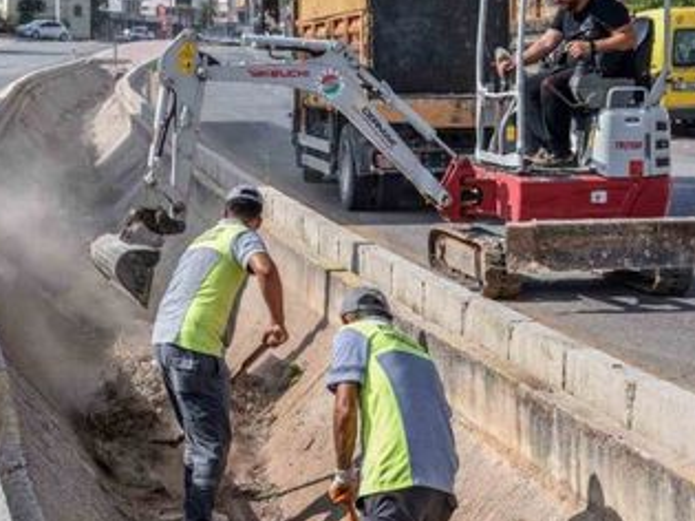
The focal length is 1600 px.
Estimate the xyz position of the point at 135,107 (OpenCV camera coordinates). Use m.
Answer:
(-3.16, -2.29, 23.95)

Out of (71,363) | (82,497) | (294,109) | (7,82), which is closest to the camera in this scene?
(82,497)

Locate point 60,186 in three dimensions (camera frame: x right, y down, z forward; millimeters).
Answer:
(-3859, -997, 21682)

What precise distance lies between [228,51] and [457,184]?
6.86 ft

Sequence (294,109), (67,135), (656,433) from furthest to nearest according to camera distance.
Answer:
1. (67,135)
2. (294,109)
3. (656,433)

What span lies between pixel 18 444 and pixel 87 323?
6.86m

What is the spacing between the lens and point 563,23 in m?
10.8

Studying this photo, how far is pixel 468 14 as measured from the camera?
16.9 meters

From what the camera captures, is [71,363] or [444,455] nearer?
[444,455]

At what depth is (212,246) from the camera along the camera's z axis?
28.3 feet

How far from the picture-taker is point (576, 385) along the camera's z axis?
734 cm

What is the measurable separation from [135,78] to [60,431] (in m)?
23.4

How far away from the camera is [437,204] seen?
462 inches

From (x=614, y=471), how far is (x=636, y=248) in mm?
4235

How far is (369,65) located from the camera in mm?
16375

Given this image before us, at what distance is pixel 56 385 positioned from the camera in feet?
37.4

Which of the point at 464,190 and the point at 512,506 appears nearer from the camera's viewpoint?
the point at 512,506

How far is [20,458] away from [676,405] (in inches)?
108

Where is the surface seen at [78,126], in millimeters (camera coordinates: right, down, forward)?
(-5079, -2523, 30380)

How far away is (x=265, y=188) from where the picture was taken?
48.3 ft

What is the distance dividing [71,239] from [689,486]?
38.5 ft

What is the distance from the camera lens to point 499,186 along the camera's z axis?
11156mm

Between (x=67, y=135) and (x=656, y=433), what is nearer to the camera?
(x=656, y=433)
